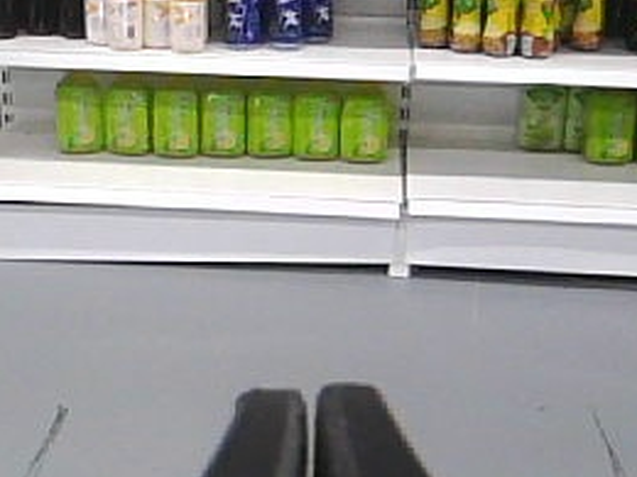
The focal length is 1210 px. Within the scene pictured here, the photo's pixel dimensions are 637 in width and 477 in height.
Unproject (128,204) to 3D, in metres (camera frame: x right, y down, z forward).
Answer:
(-0.365, -0.066, 2.312)

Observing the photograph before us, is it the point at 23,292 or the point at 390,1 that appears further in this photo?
the point at 390,1

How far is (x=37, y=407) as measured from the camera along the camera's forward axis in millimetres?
1915

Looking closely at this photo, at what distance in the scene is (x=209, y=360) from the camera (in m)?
2.055

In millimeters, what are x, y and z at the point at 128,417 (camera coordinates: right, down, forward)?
(-295, 277, 1893)

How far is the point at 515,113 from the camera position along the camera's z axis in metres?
2.615

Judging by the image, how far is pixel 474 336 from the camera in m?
2.160

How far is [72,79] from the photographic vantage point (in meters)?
2.457

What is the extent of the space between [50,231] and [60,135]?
0.799ft

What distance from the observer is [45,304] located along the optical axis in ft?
7.317

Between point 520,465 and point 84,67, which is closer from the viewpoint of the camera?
point 520,465

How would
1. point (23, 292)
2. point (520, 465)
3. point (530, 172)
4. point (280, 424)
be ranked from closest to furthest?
point (280, 424) → point (520, 465) → point (23, 292) → point (530, 172)

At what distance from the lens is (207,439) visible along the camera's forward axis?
1.844 metres

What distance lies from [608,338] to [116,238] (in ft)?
3.100

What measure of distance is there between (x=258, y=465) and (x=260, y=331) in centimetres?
206.5

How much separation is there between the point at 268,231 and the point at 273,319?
0.216 meters

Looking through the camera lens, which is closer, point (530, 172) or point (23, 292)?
point (23, 292)

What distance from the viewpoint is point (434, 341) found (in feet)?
7.012

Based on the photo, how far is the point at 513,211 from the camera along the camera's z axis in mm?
2293

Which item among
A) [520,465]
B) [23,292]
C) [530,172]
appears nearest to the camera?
[520,465]

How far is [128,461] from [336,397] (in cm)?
172.5

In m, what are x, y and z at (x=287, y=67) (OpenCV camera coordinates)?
(-0.059, -0.325, 2.280)

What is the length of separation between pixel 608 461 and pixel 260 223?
825 mm
